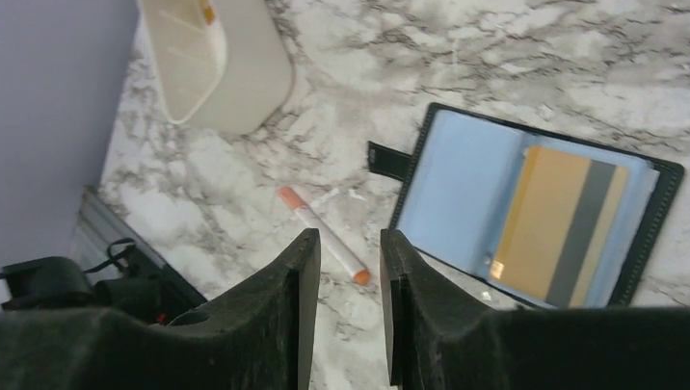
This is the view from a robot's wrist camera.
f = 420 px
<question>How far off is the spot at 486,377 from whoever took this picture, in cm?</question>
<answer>3.6 cm</answer>
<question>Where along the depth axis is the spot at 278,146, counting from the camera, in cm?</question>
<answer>40.9 cm</answer>
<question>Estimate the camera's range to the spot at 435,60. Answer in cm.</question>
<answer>30.3 cm</answer>
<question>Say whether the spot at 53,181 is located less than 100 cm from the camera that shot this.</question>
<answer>yes</answer>
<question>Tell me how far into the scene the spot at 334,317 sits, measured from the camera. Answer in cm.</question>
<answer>35.0 cm</answer>
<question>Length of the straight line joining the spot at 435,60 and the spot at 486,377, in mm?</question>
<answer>297 mm</answer>
